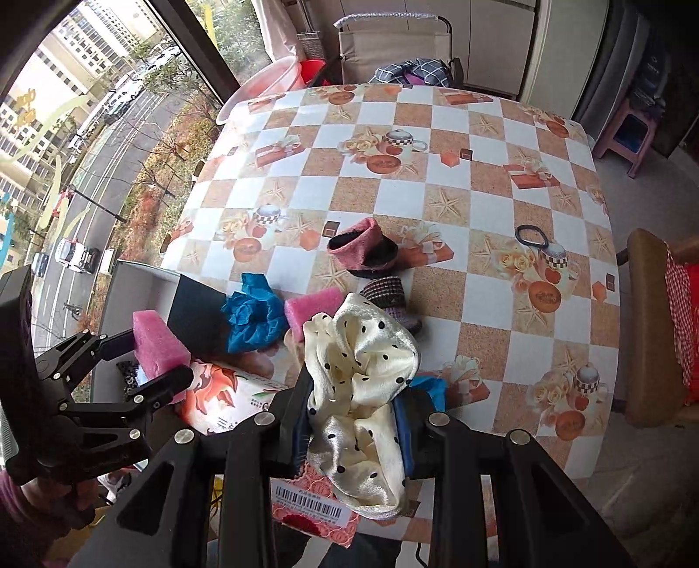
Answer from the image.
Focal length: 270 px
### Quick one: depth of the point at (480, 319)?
30 centimeters from the camera.

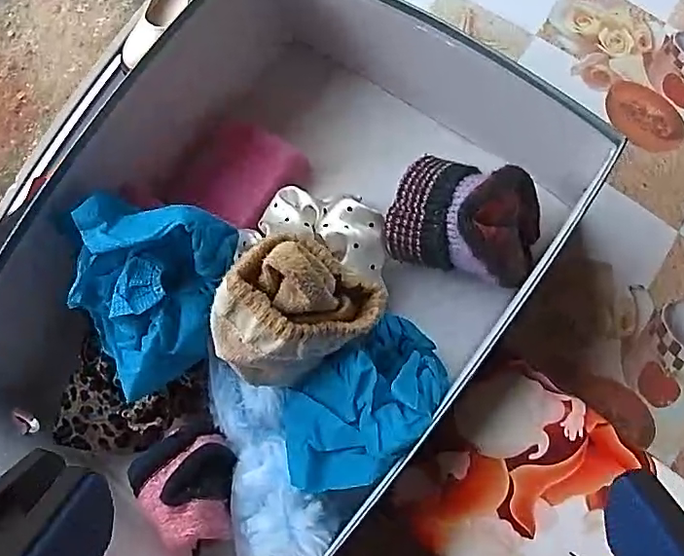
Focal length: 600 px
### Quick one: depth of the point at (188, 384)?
30 centimeters from the camera.

